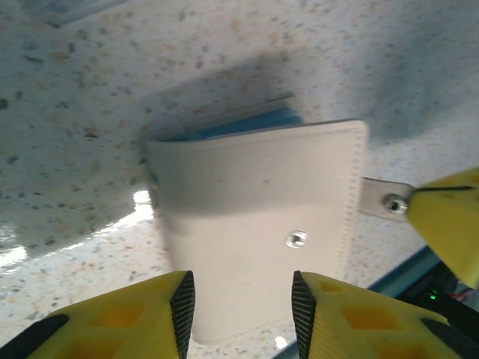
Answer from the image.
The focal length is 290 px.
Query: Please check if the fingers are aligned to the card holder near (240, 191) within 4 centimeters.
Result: yes
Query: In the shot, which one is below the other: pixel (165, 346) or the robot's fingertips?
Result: pixel (165, 346)
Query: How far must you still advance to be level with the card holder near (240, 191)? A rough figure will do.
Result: 3 centimeters
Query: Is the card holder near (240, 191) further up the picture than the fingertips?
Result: yes
